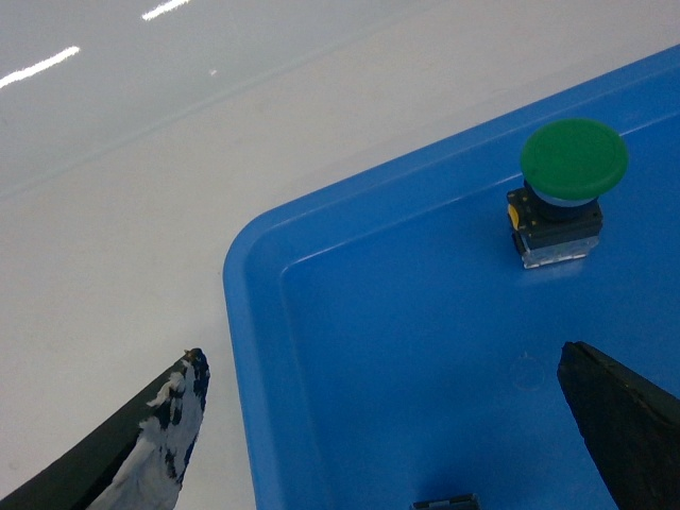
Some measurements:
Q1. I'm trying to figure out if pixel x=503, y=92 or pixel x=407, y=28 is closer to the camera. Which?
A1. pixel x=503, y=92

Q2. Is it pixel x=465, y=96 or pixel x=136, y=122 that's closer to the camera?
A2. pixel x=465, y=96

Q3. Which is farther out, pixel x=359, y=446 or pixel x=296, y=222?
A3. pixel x=296, y=222

Q4. Need depth of pixel x=221, y=405 from the camera.
A4. roughly 24.0 centimetres

Q5. how far away is pixel x=359, y=446 from pixel x=407, y=28
A5. roughly 31.7 centimetres

